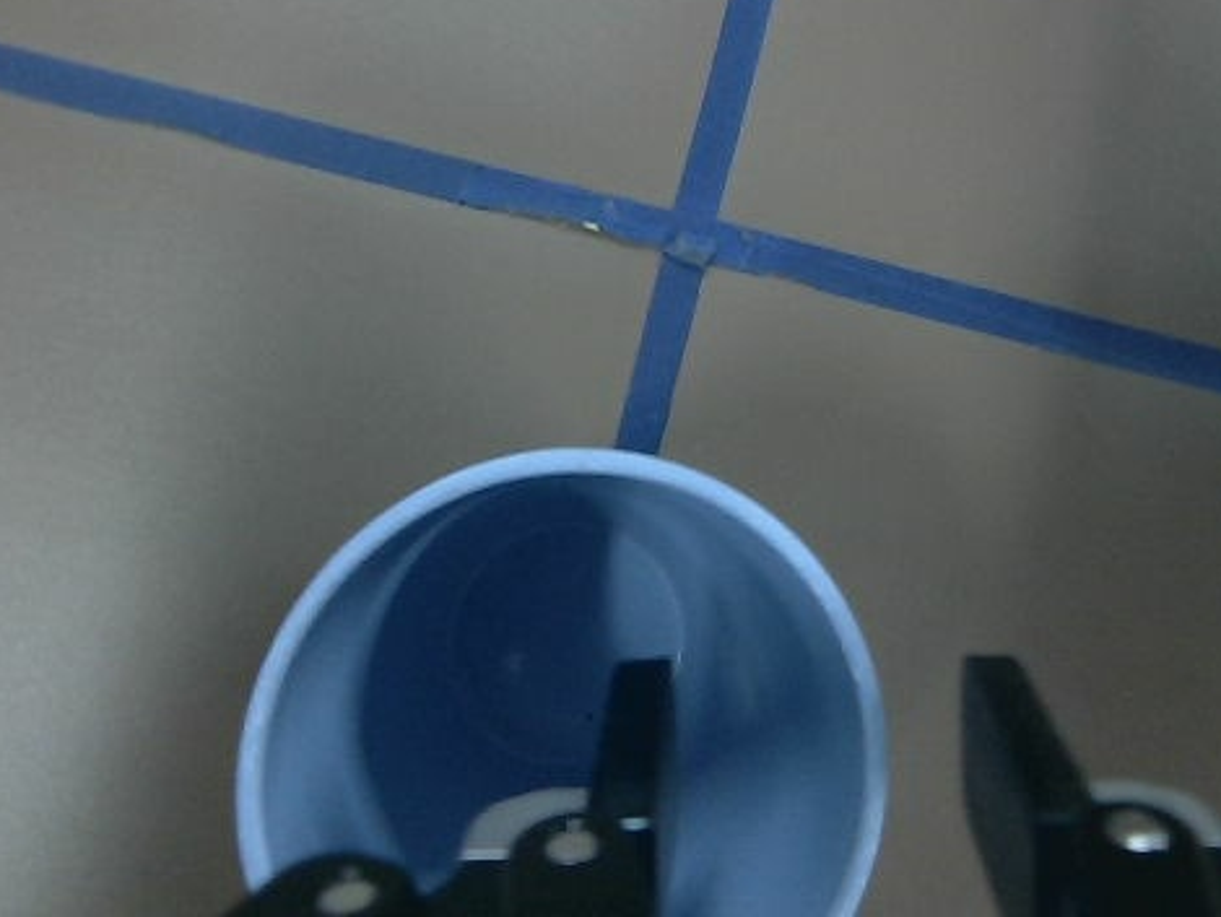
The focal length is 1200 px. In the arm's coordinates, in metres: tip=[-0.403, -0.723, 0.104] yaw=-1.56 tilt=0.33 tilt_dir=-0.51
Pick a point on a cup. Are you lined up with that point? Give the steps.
Cup: pixel (432, 689)
Going straight down, the gripper lands at: (775, 698)
Error right in the image: about -0.056 m
Error up in the image: about -0.003 m
Image right, in the arm's axes = (cos(yaw), sin(yaw)) = (cos(-1.56), sin(-1.56)) = (0.011, -1.000)
Image up, in the arm's axes = (-sin(yaw), cos(yaw)) = (1.000, 0.011)
Move = error right * image right + error up * image up = -0.056 * (0.011, -1.000) + (-0.003) * (1.000, 0.011) = (-0.004, 0.056) m
Goal = tip + move = (-0.403, -0.723) + (-0.004, 0.056) = (-0.407, -0.667) m
Distance to move = sqrt((-0.004)^2 + 0.056^2) = 0.056 m
Lined up (within 0.02 m)? 0.056 >= 0.02, so no
